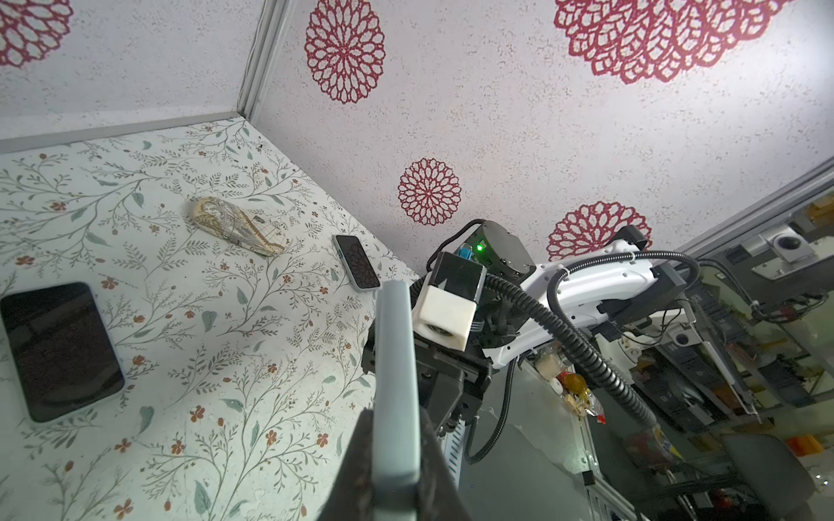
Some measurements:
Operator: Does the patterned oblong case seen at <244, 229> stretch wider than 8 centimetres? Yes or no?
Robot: no
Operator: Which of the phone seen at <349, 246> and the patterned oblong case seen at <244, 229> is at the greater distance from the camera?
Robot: the phone
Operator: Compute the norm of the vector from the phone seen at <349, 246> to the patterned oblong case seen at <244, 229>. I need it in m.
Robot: about 0.228 metres
